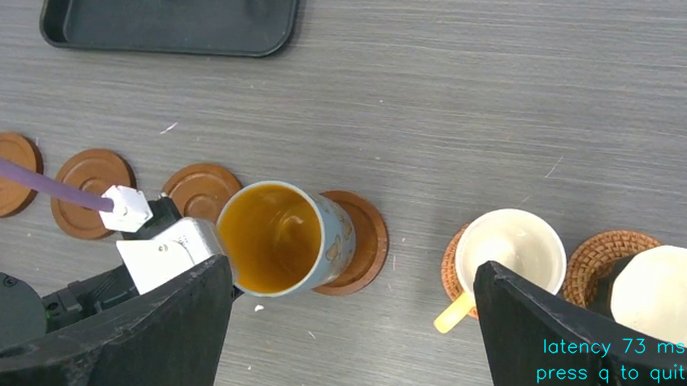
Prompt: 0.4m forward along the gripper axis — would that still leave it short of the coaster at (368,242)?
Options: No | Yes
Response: No

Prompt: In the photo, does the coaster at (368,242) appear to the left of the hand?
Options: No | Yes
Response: No

